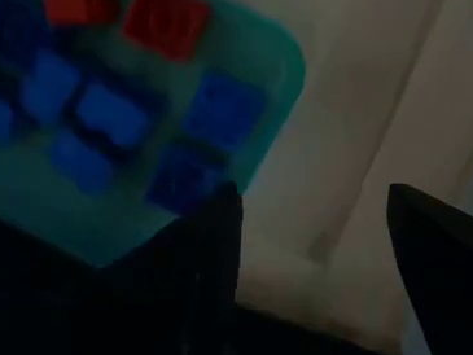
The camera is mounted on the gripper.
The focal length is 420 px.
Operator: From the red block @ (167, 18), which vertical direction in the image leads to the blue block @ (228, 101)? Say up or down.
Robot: down
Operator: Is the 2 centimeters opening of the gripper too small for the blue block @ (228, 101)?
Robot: yes
